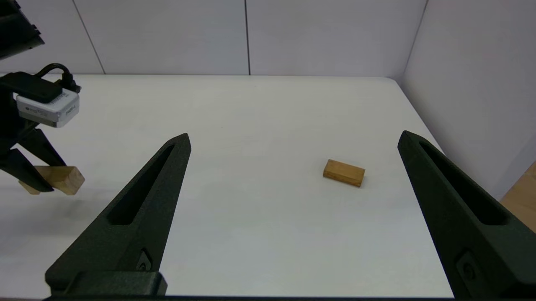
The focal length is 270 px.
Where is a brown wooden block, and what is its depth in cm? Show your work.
Location: (341, 172)
Edges: (325, 167), (362, 178)
Size in the image = sqrt((362 - 325)^2 + (178 - 167)^2) = 39 px
True size ≈ 5.8 cm
Depth = focal length * true size / size in the image = 270 * 5.8 / 39 = 40.2 cm
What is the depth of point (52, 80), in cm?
70.5
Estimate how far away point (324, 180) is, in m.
0.422
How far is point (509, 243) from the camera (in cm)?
7.1
